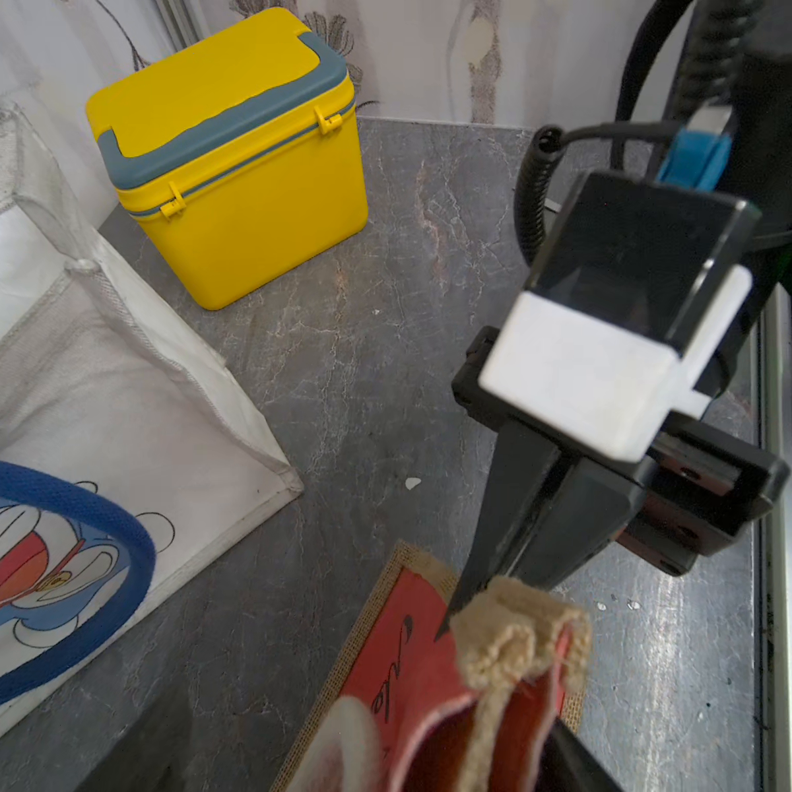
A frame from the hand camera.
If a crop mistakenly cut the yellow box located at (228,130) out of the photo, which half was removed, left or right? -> left
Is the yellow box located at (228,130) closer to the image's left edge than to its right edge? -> yes
